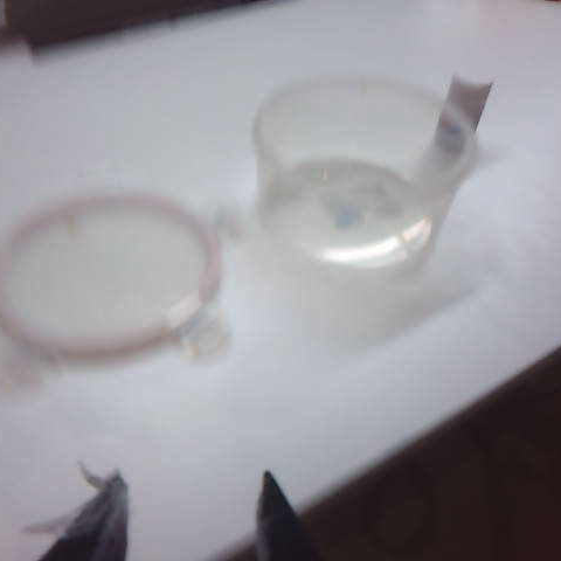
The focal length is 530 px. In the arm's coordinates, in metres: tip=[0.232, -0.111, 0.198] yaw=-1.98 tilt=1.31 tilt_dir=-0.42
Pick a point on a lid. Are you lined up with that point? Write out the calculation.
Lid: at (99, 277)
Where the gripper would land, going straight down: below the picture
Gap right in the picture: about -0.091 m
Gap up in the picture: about 0.228 m
Picture right, in the arm's axes = (cos(yaw), sin(yaw)) = (cos(-1.98), sin(-1.98)) = (-0.398, -0.917)
Picture up, in the arm's axes = (-sin(yaw), cos(yaw)) = (0.917, -0.398)
Move = gap right * picture right + gap up * picture up = -0.091 * (-0.398, -0.917) + 0.228 * (0.917, -0.398) = (0.245, -0.007) m
New position = tip + move = (0.232, -0.111) + (0.245, -0.007) = (0.477, -0.118) m
Distance to move = sqrt(0.245^2 + (-0.007)^2) = 0.245 m
Lined up (within 0.02 m)? 0.245 >= 0.02, so no
